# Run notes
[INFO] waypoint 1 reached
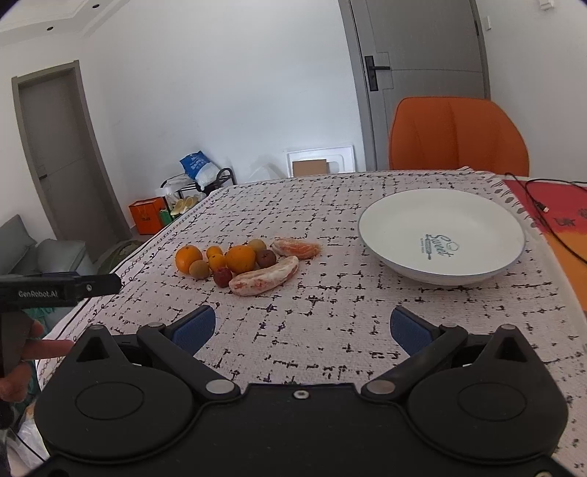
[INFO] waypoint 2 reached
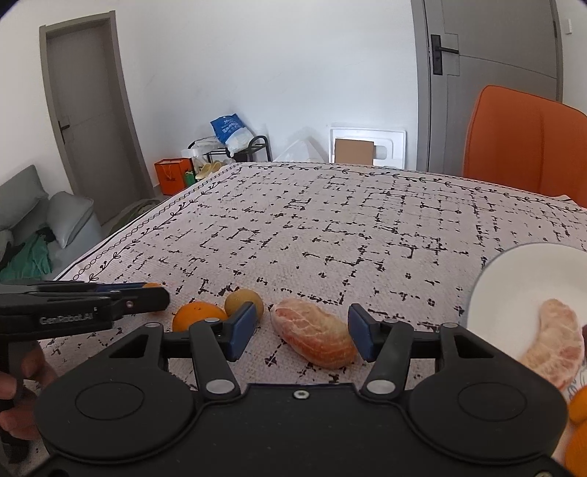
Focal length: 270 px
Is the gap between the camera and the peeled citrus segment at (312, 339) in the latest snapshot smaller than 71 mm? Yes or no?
No

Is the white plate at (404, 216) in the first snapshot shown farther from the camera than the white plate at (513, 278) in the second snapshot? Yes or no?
Yes

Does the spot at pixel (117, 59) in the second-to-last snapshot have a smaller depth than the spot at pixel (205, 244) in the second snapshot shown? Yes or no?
No

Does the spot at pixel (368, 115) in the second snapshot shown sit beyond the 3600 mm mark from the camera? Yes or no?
No

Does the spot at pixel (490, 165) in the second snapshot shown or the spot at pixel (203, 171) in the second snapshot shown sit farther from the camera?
The spot at pixel (203, 171) in the second snapshot shown

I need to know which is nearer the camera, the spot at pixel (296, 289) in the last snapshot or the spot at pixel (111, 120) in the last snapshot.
The spot at pixel (296, 289) in the last snapshot

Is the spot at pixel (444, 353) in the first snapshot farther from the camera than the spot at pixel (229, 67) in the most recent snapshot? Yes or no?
No

